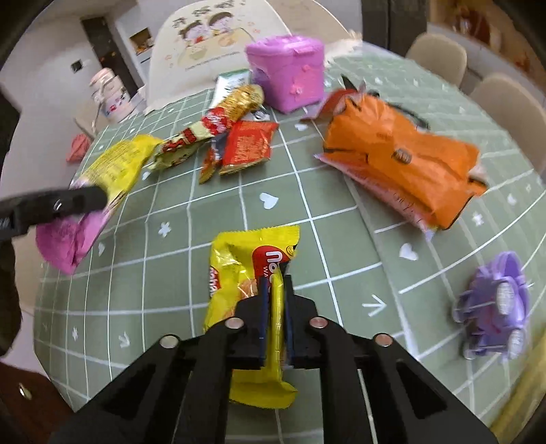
Estimate the distance from the camera to the spot at pixel x=382, y=346.
1. 31 millimeters 2. 232 millimeters 3. 61 millimeters 4. 118 millimeters
3
Quick one: how much further out is the spot at pixel x=292, y=68 than the spot at pixel x=103, y=163?
1. 69 millimeters 2. 37 millimeters
1
How far is the spot at pixel x=310, y=155 from where the picture was taken?
1. 337 millimeters 2. 193 millimeters 3. 110 millimeters 4. 63 millimeters
2
What's the depth of the spot at pixel x=316, y=402 in this frame?
1. 29 millimeters 2. 53 millimeters 3. 95 millimeters 4. 172 millimeters
3
